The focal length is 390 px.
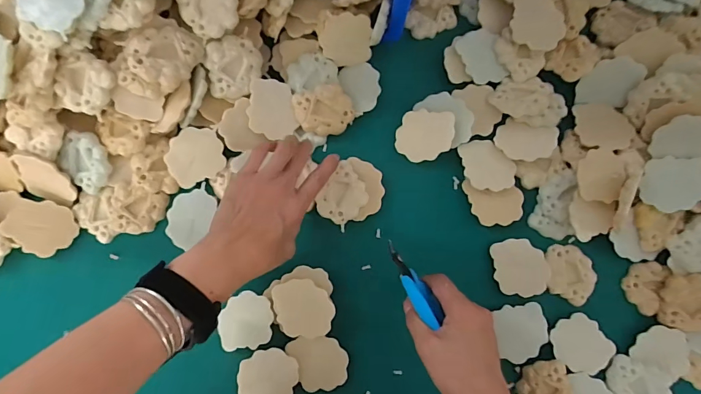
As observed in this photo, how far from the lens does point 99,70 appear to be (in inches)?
14.89

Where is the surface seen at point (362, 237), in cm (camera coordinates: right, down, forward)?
(1.3, 4.6, 43.6)

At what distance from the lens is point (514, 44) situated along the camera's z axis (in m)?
0.430

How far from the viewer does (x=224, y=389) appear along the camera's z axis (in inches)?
16.14

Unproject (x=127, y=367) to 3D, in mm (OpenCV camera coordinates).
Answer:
(-153, 117, 267)

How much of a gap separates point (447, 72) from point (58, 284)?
496mm

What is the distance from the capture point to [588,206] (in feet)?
1.311

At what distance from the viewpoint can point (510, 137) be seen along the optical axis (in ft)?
1.432

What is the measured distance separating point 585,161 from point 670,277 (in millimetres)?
155

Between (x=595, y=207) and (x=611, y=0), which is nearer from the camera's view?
(x=595, y=207)

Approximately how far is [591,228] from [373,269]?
0.233 m

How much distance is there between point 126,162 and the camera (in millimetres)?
428

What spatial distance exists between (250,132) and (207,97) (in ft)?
0.188

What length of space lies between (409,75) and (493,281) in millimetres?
251

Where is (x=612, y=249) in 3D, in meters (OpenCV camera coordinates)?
(0.286, 0.057, 0.426)

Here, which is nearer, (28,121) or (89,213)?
(28,121)

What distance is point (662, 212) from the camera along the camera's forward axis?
40.8cm

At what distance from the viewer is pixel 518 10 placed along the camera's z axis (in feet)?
1.406

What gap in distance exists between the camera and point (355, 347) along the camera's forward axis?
1.398ft

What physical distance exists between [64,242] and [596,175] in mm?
569
